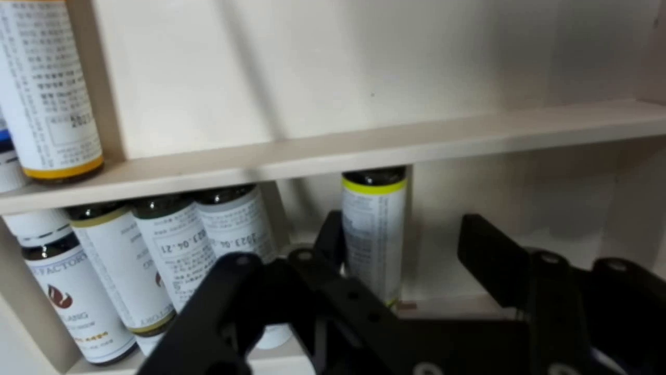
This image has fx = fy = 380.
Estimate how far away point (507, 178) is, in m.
0.16
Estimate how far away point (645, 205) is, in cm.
14.3
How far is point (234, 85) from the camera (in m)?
0.14
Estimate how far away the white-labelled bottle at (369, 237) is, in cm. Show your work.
Actual size ≈ 2.1 cm
Opposite edges: (344, 238), (403, 237)
Apparent size = √((403 - 344)² + (238 - 237)²) = 59 px
Depth = focal length × actual size / apparent size = 380 × 2.1 / 59 = 13.5 cm
